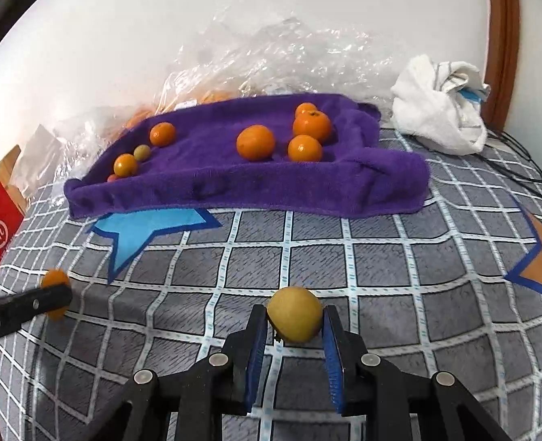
Judging from the image, how far is the yellow fruit at x=294, y=314 from point x=276, y=402? A rough figure will do.
Answer: 48 mm
Is the yellow fruit at x=294, y=314 less than 200 mm from the camera? Return a boolean.
Answer: True
is point x=249, y=366 behind point x=265, y=121 depth-wise
Return a boolean.
Answer: False
depth of point x=468, y=144
A rough figure will do.
Answer: 212 mm
how far point x=468, y=144 from point x=410, y=188
A rough figure will do.
Answer: 142 mm
please estimate depth for point x=436, y=432
A rough figure will do.
Answer: 38 mm
